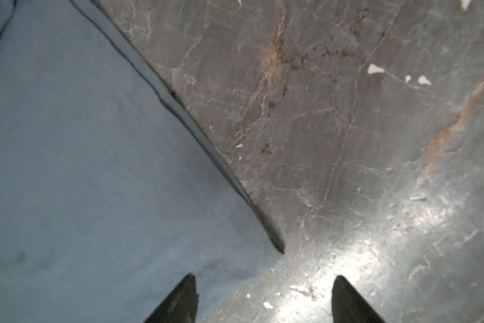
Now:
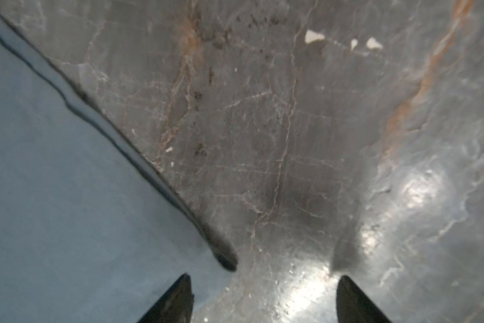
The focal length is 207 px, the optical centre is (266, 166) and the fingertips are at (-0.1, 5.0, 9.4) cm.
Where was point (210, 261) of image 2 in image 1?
[264, 242]
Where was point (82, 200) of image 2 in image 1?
[156, 180]
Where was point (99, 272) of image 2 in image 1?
[159, 244]
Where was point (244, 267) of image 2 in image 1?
[290, 252]
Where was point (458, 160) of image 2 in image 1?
out of view
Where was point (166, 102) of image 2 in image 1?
[243, 107]
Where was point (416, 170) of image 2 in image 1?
[449, 185]
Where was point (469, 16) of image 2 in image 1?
out of view
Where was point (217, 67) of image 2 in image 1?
[291, 84]
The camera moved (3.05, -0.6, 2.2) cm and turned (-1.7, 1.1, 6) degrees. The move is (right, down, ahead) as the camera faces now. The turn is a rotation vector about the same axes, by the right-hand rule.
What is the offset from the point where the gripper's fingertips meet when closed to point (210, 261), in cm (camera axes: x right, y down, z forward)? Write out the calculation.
Match in image 1: (264, 242)
Lens distortion: small
With the camera's turn undone = (264, 242) rotated by (1.7, -1.1, -6) degrees = (268, 235)
Shift in x = 268 - 210 = 58 px
Pixels from centre = 268 - 266 = 2 px
Depth = (focal length · move right - pixels from centre · move ahead) / shift = (207 · 3.05 - 2 · 2.2) / 58 = (631.35 - 4.4) / 58 = 626.95 / 58 = 10.8 cm
Right of the camera ≈ -2.9 cm
Down from the camera ≈ 4.7 cm
From the fingertips = (right, down, depth) - fingertips = (-2.9, 4.7, 10.8) - (-0.1, 5.0, 9.4) = (-2.8, -0.3, 1.4) cm
Between the fingers? maybe
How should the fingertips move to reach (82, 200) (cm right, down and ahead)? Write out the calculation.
Match in image 1: (156, 180)
Lens distortion: small
With the camera's turn undone = (156, 180) rotated by (1.7, -1.1, -6) degrees = (153, 186)
Shift in x = 153 - 82 = 71 px
Pixels from centre = 153 - 266 = -113 px
Depth = (focal length · move right - pixels from centre · move ahead) / shift = (207 · 3.05 - (-113) · 2.2) / 71 = (631.35 - (-248.6)) / 71 = 879.95 / 71 = 12.4 cm
Right of the camera = (x - centre x) · depth / focal length = (82 - 266) · 12.4 / 207 = -11.0 cm
Down from the camera = (y - centre y) · depth / focal length = (200 - 166) · 12.4 / 207 = 2.0 cm
From the fingertips = (right, down, depth) - fingertips = (-11.0, 2.0, 12.4) - (-0.1, 5.0, 9.4) = (-10.9, -3.0, 3.0) cm
Between the fingers? no
